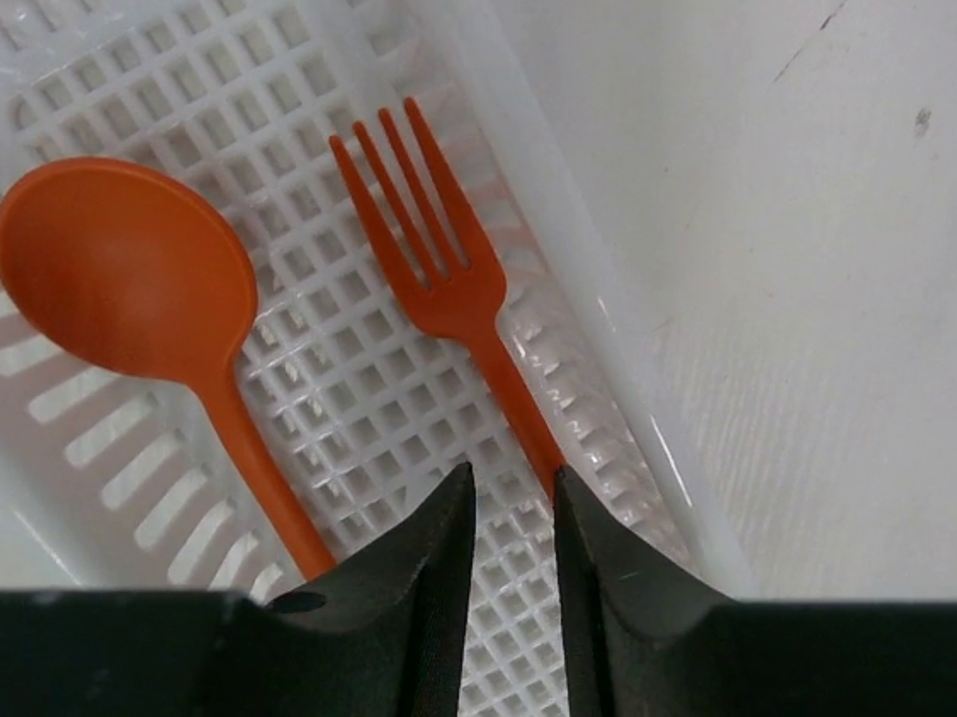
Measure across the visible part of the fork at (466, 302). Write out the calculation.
True span ≈ 2.0 cm
Edges: (420, 328), (506, 282)
Span in pixels = √((506 - 420)² + (328 - 282)²) = 98 px
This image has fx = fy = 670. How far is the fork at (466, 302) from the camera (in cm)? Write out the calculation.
Depth = focal length × true span / span in pixels = 670 × 2.0 / 98 = 13.7 cm
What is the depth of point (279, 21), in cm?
12.3
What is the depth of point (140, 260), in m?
0.12
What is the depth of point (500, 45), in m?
0.13
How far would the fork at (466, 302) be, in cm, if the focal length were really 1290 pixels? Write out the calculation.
Depth = focal length × true span / span in pixels = 1290 × 2.0 / 98 = 26.3 cm
